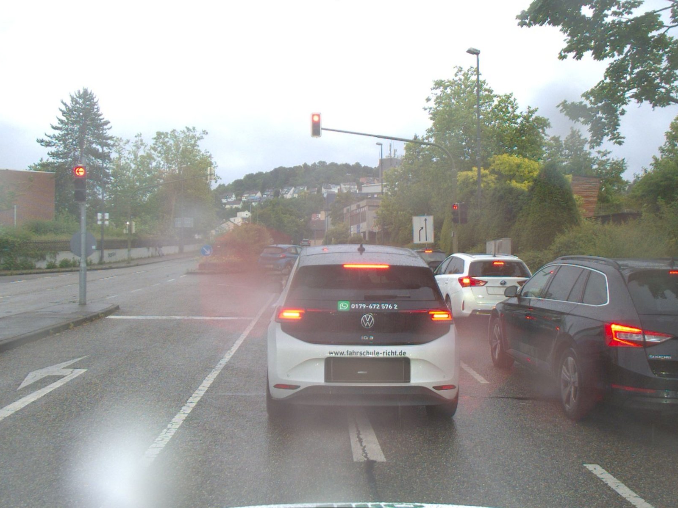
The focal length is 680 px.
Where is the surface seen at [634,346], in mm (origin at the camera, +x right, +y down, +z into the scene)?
(2422, 722, 5637)

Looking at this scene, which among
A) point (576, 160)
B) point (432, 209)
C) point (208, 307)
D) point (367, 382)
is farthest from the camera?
point (576, 160)

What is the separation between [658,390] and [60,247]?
45183 mm

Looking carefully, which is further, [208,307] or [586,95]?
[208,307]

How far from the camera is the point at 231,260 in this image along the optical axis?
36.2 m

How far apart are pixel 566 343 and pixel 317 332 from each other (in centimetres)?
263

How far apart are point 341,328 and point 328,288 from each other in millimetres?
344

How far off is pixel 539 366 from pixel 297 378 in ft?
10.4

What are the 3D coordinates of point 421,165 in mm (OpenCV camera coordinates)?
(6985, -7143, 57888)

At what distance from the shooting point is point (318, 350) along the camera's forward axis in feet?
18.8

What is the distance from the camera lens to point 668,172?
2315 centimetres

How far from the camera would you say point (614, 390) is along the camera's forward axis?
557 centimetres

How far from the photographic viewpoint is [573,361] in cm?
641

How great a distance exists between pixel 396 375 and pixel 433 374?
1.05 ft

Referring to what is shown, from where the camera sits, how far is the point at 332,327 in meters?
5.73

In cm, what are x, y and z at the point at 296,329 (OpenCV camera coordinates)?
(-36, 61, 583)

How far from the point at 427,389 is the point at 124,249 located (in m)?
53.8

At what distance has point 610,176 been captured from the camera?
254ft

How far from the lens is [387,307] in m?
5.77

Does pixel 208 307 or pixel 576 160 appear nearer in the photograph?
pixel 208 307

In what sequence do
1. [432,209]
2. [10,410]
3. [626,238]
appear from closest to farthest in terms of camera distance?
[10,410] → [626,238] → [432,209]

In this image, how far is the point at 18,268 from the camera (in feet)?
138

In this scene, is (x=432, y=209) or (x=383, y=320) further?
(x=432, y=209)
